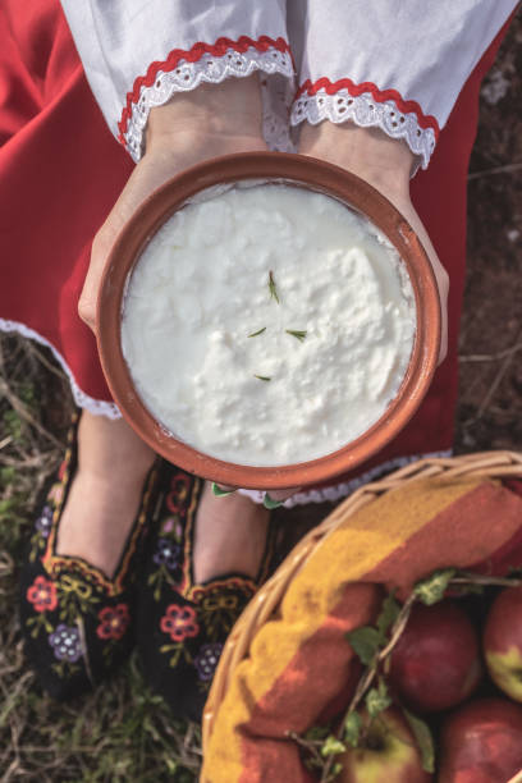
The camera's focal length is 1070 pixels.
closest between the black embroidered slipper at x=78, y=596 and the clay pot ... The clay pot
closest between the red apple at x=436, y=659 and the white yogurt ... The white yogurt
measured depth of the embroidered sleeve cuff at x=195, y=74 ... 58.6 centimetres
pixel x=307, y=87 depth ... 61.2 centimetres
